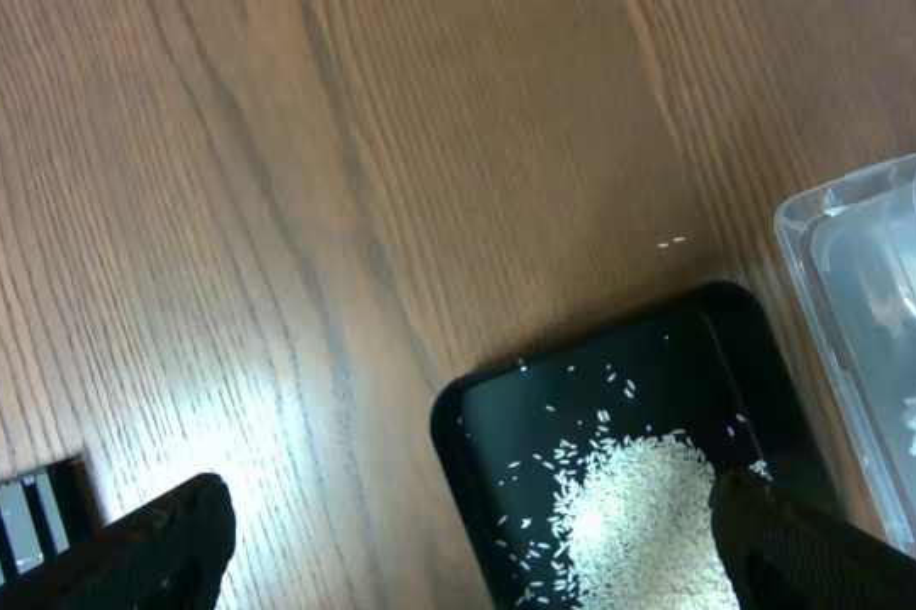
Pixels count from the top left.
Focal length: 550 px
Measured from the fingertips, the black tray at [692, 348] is 26.3 centimetres away.
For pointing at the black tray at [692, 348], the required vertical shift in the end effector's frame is down.
